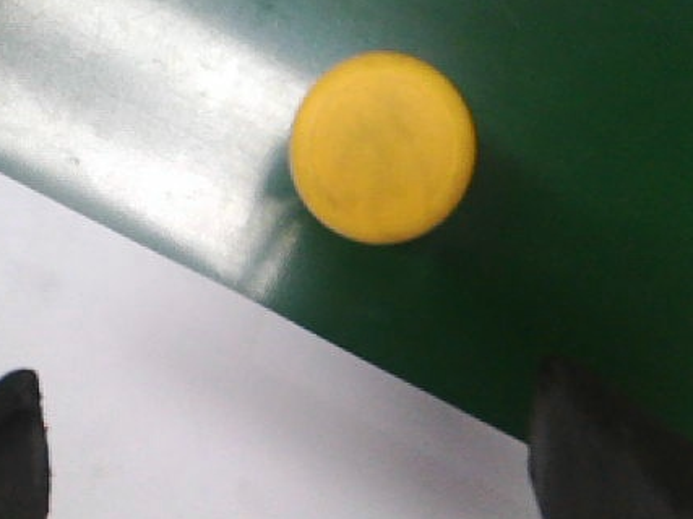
camera depth of point 180,130 (centimetres) = 23
Distance (point 208,354, point 586,260) (centimetres) = 15
point 380,359 z distance from camera (centimetres) = 24
further back: point 495,91 or point 271,401 = point 271,401
point 146,461 depth (from camera) (centimetres) = 32
